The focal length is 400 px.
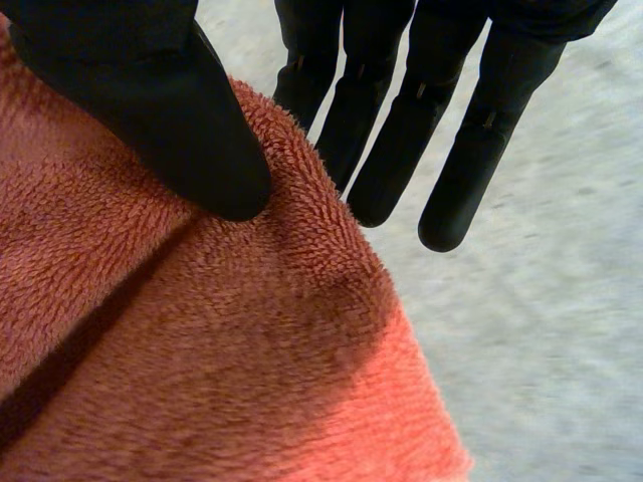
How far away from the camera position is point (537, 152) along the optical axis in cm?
46.1

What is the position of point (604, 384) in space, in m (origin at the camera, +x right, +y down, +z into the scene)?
(0.330, 0.169, 0.452)

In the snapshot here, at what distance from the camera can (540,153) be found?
0.459 meters

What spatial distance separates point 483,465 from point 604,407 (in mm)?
158

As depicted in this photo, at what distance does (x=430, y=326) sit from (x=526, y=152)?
0.805 feet

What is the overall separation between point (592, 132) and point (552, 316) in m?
0.216

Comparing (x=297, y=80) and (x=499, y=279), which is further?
(x=499, y=279)

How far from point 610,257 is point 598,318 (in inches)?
2.82

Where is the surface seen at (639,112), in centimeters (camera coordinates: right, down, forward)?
(34.4, -13.4, 41.9)

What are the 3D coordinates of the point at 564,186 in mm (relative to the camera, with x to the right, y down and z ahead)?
(284, -59, 453)

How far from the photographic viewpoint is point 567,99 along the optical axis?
17.52 inches

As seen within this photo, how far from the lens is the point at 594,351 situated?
17.83 inches

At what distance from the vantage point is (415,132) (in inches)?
5.03

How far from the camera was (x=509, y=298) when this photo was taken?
0.482 meters

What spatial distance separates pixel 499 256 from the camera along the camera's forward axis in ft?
1.586

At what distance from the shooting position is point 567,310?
45.9 cm

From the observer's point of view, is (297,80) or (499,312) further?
(499,312)

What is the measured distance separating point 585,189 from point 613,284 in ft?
0.367

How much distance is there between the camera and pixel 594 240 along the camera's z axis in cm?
44.4

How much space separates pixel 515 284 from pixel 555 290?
42 mm
